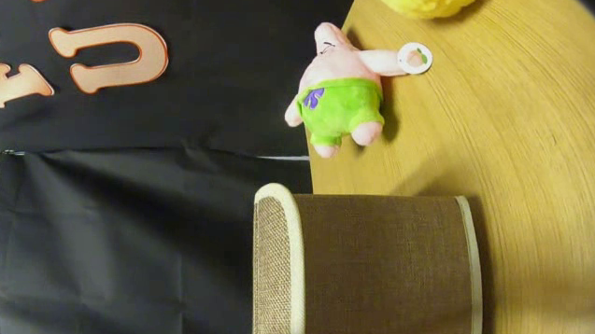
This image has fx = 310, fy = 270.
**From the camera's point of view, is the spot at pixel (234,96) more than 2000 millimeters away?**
Nope

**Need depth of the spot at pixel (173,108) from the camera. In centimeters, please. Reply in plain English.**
The spot at pixel (173,108) sits 94.9 centimeters from the camera.

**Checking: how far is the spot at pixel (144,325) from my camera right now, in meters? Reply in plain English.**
The spot at pixel (144,325) appears at a camera distance of 0.736 meters.

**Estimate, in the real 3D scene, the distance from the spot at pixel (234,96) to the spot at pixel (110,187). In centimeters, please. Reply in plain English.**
The Euclidean distance from the spot at pixel (234,96) to the spot at pixel (110,187) measures 60.2 centimeters.

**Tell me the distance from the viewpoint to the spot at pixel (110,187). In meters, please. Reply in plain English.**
Measured from the camera, the spot at pixel (110,187) is 0.989 meters away.

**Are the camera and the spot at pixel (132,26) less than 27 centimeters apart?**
Nope

